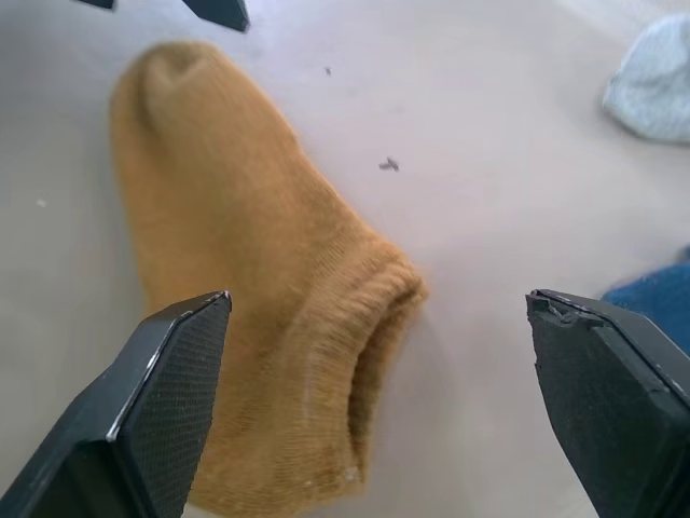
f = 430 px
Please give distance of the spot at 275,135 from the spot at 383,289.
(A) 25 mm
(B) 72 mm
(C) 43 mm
B
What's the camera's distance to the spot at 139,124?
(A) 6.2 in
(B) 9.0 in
A
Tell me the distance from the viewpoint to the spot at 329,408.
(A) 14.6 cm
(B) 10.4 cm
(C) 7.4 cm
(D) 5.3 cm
B
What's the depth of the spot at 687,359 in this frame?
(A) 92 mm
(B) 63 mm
B
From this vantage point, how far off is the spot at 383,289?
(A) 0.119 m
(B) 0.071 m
A
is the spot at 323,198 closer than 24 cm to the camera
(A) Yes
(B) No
A
